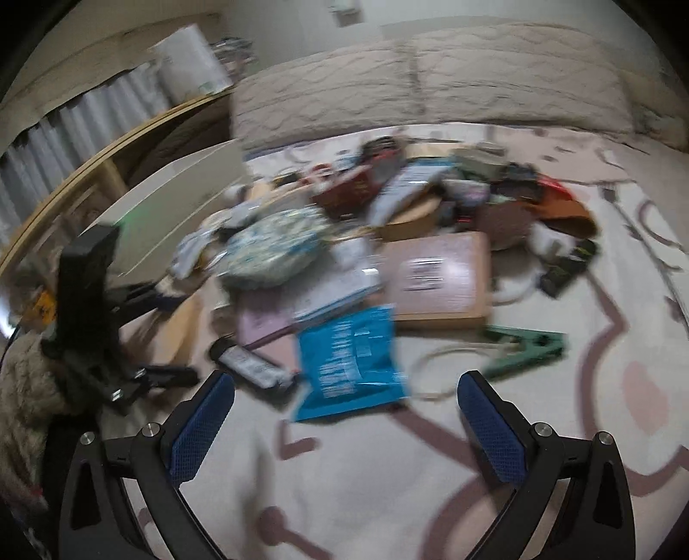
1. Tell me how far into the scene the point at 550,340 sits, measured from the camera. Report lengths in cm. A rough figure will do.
11 centimeters, roughly.
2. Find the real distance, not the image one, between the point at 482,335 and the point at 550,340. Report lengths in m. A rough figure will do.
Estimated: 0.04 meters.
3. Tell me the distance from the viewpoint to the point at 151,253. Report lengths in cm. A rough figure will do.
I'd estimate 30 centimeters.
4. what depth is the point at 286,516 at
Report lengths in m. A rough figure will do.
Roughly 0.09 meters.
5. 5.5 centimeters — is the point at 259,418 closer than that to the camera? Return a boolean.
False
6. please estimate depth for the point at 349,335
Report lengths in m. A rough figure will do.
The depth is 0.14 meters.
